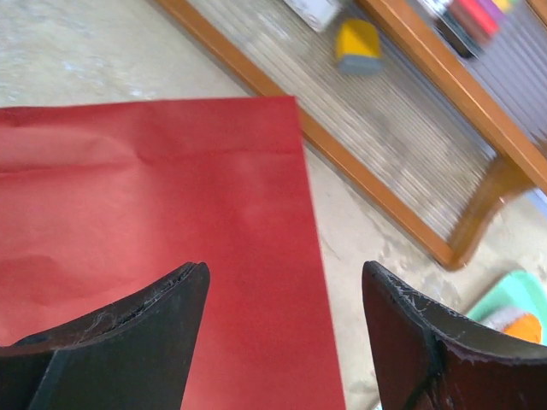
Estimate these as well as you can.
Please give distance of the surface at (x=253, y=371) from the surface at (x=399, y=210). Round it.
Answer:
22 cm.
Let me know the depth of the surface at (x=122, y=243). Round it.
Answer:
26 cm.
From the camera's point of view, which is nearer: the surface at (x=399, y=210) or the surface at (x=150, y=311)?
Answer:
The surface at (x=150, y=311).
